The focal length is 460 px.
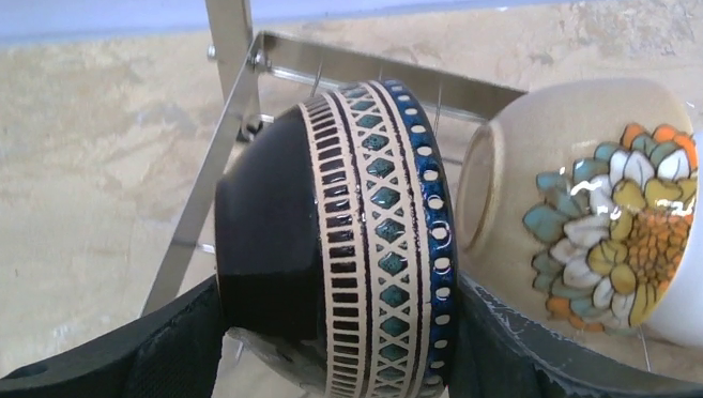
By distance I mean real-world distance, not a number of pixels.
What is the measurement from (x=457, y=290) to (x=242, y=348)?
6.35 inches

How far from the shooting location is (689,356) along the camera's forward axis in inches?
10.41

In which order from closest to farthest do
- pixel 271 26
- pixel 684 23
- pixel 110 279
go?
pixel 110 279
pixel 271 26
pixel 684 23

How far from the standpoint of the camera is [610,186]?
15.3cm

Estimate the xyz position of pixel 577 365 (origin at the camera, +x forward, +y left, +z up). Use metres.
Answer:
(0.076, -0.038, -0.028)

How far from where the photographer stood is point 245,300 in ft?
0.39

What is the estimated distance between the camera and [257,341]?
0.12 meters

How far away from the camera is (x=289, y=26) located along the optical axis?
0.38m

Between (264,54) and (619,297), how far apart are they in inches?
8.34

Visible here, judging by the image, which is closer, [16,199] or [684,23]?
[16,199]

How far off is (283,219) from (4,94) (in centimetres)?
29.4

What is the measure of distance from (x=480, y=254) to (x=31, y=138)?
282mm

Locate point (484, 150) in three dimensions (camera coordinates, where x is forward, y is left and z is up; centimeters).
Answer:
(19.5, -5.7, 2.1)

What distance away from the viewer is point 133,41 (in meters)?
0.35

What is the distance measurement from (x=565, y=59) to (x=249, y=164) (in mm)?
361

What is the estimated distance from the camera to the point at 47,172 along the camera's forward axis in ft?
0.92

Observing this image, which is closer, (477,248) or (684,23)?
(477,248)

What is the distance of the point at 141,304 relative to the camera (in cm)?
24.6

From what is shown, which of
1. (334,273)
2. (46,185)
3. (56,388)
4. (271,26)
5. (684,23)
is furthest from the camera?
(684,23)

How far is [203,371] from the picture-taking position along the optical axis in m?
0.11

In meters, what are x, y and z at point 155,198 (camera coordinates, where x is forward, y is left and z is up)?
(0.280, 0.118, 0.000)

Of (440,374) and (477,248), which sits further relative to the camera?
(477,248)
